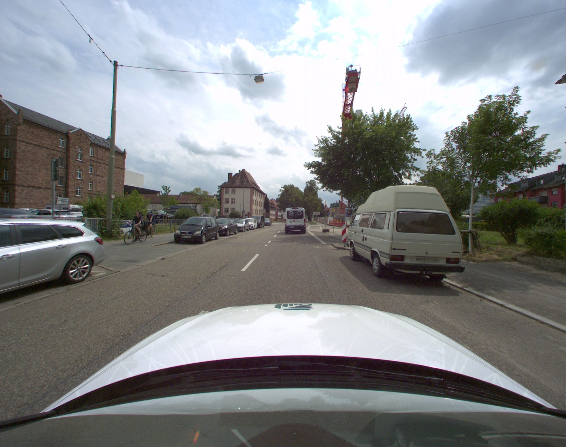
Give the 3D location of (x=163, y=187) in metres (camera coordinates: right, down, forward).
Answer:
(-12.53, -3.75, 24.39)

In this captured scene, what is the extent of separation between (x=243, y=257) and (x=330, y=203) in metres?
18.1

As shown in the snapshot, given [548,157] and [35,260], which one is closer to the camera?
[35,260]

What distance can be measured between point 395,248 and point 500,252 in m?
7.19

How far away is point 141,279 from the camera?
6.00 metres

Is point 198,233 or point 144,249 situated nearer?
point 144,249

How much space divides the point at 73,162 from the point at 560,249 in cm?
6896

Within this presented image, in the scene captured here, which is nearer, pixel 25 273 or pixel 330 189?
pixel 25 273

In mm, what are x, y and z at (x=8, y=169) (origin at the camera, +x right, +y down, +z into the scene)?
(-47601, -9294, 41107)

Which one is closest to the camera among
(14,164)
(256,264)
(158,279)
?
(158,279)

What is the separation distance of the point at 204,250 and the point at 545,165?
13.1m

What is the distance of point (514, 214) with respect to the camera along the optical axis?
10.7 meters

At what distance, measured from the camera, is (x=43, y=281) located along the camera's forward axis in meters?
4.85

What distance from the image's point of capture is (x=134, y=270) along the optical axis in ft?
23.0

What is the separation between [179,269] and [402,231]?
6.28 meters

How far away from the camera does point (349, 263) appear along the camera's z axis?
771cm

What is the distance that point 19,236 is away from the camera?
4528 millimetres

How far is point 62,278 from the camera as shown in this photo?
5338mm

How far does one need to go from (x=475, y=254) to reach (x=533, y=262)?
1.60m

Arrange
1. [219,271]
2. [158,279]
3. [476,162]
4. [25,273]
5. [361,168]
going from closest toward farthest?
[25,273] → [158,279] → [219,271] → [476,162] → [361,168]

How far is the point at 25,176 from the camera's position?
42.0 m

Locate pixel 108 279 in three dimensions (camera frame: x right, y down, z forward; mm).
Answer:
(-4384, 1376, 5953)

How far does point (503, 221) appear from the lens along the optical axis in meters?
11.3
